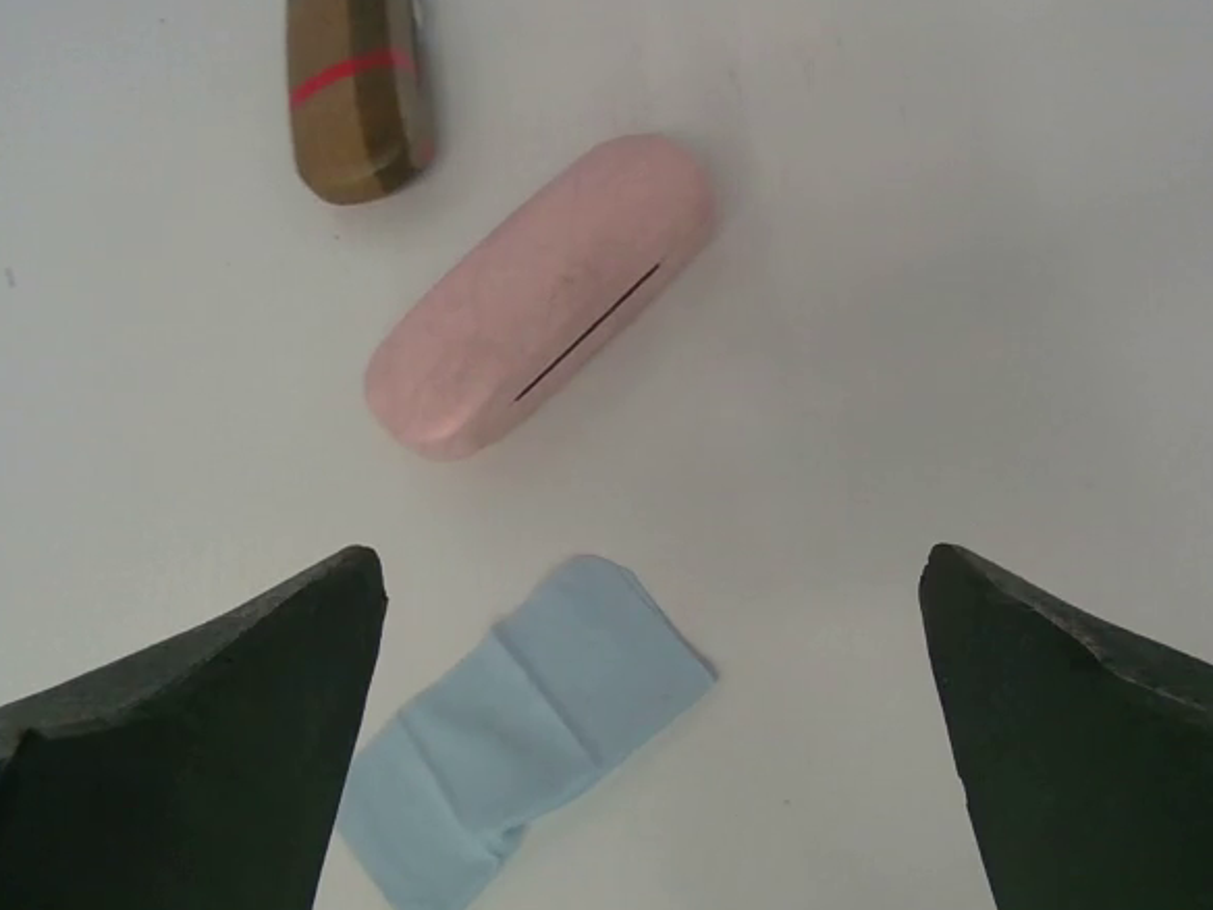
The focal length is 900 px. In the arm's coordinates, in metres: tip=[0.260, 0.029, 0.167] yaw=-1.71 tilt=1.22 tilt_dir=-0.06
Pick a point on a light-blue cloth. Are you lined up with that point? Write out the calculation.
Light-blue cloth: pixel (584, 672)
Going straight down, the gripper lands at: (749, 664)
Error right in the picture ≈ -0.058 m
Error up in the picture ≈ -0.002 m
Picture right, in the arm's axes = (cos(yaw), sin(yaw)) = (cos(-1.71), sin(-1.71)) = (-0.139, -0.990)
Picture up, in the arm's axes = (-sin(yaw), cos(yaw)) = (0.990, -0.139)
Move = error right × picture right + error up × picture up = -0.058 × (-0.139, -0.990) + (-0.002) × (0.990, -0.139) = (0.006, 0.058) m
Target = tip + move = (0.260, 0.029) + (0.006, 0.058) = (0.266, 0.087) m
Length of the move = √(0.006² + 0.058²) = 0.058 m
Lined up (within 0.02 m)? 0.058 ≥ 0.02, so no
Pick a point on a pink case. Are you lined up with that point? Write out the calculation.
Pink case: pixel (597, 242)
Going straight down, the gripper lands at: (749, 664)
Error right in the picture ≈ -0.050 m
Error up in the picture ≈ 0.153 m
Picture right, in the arm's axes = (cos(yaw), sin(yaw)) = (cos(-1.71), sin(-1.71)) = (-0.139, -0.990)
Picture up, in the arm's axes = (-sin(yaw), cos(yaw)) = (0.990, -0.139)
Move = error right × picture right + error up × picture up = -0.050 × (-0.139, -0.990) + 0.153 × (0.990, -0.139) = (0.158, 0.028) m
Target = tip + move = (0.260, 0.029) + (0.158, 0.028) = (0.418, 0.057) m
Length of the move = √(0.158² + 0.028²) = 0.160 m
Lined up (within 0.02 m)? 0.160 ≥ 0.02, so no
